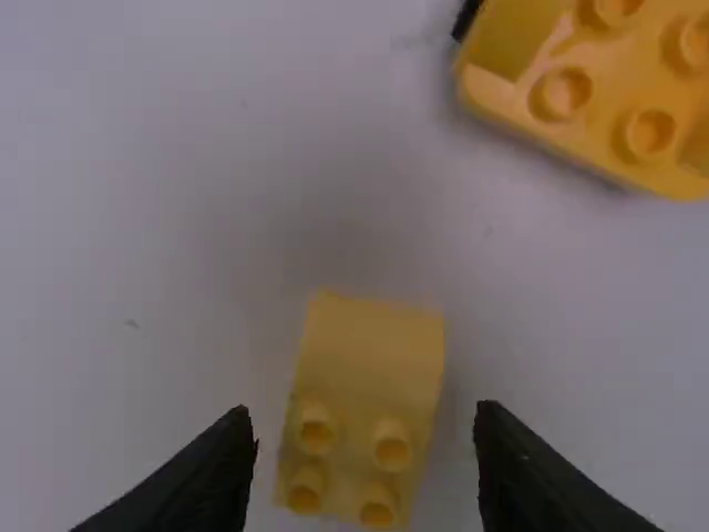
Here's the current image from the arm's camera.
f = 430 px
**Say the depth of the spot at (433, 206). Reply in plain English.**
In this image, the depth of the spot at (433, 206) is roughly 0.101 m.

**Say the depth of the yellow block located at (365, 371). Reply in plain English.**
In this image, the depth of the yellow block located at (365, 371) is roughly 0.089 m.

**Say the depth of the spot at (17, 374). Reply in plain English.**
In this image, the depth of the spot at (17, 374) is roughly 0.117 m.

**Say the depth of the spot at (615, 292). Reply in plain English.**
In this image, the depth of the spot at (615, 292) is roughly 0.103 m.

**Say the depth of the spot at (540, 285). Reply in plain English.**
In this image, the depth of the spot at (540, 285) is roughly 0.104 m.

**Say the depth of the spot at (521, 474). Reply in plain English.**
In this image, the depth of the spot at (521, 474) is roughly 0.069 m.

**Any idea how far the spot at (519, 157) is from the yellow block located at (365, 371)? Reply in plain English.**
Taking depth into account, the spot at (519, 157) and the yellow block located at (365, 371) are 0.059 m apart.

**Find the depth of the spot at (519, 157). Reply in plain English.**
The spot at (519, 157) lies at roughly 0.098 m from the camera.

